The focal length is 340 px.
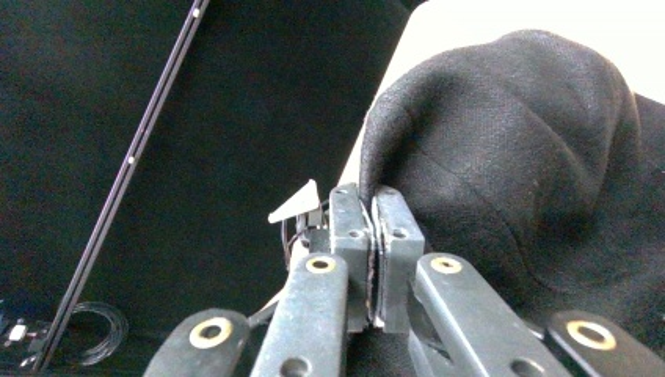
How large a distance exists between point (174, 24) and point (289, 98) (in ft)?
1.553

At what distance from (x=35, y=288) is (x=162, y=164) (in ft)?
1.889

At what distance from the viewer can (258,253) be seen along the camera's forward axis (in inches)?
57.91

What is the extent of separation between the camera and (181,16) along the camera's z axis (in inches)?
45.48

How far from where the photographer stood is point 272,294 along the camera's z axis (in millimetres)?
1543

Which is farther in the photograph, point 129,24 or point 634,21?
point 129,24

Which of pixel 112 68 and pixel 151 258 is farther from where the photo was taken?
pixel 151 258

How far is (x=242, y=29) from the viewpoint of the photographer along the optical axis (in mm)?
1261

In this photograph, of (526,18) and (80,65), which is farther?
(80,65)

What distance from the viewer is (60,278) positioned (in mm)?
1159

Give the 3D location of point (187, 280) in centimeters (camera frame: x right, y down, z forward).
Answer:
(-58.1, 37.1, 136.6)

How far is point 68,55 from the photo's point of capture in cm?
104.9

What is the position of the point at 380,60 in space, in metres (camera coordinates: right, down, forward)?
(0.220, -0.579, 1.547)

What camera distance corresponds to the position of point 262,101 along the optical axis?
4.426 ft

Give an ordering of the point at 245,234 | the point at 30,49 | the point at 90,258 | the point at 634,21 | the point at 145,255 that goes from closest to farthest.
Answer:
the point at 634,21, the point at 30,49, the point at 90,258, the point at 145,255, the point at 245,234

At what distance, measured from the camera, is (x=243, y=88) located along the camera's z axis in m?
1.307

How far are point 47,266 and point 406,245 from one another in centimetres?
145.8

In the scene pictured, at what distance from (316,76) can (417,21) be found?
0.761 meters

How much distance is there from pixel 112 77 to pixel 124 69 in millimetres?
47

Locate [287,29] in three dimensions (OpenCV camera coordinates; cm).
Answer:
(-17.3, -62.4, 133.6)

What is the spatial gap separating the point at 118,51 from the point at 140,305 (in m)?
0.924

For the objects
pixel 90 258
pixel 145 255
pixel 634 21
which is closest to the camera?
pixel 634 21

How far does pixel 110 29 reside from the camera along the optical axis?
3.542 feet
